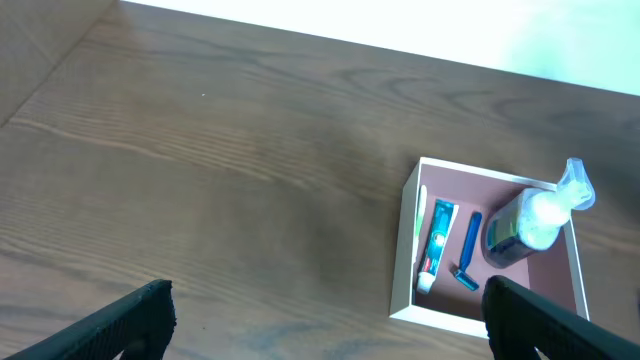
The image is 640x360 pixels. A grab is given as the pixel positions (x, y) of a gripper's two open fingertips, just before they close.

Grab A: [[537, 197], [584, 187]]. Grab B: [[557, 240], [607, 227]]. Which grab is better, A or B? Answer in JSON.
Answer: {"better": "A", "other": "misses"}

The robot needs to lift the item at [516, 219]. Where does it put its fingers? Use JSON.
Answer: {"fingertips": [[547, 163], [584, 222]]}

